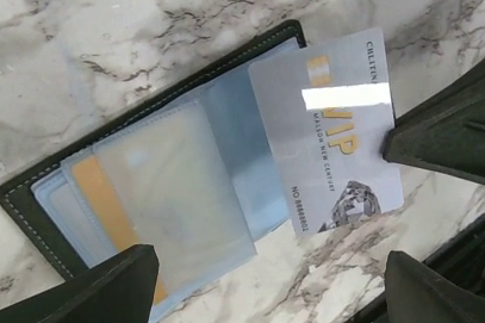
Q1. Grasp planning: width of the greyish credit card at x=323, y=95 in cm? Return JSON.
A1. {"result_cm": 5.2}

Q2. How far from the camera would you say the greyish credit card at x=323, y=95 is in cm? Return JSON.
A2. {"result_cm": 18.4}

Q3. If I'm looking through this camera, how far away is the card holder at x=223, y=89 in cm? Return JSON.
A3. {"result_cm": 21.8}

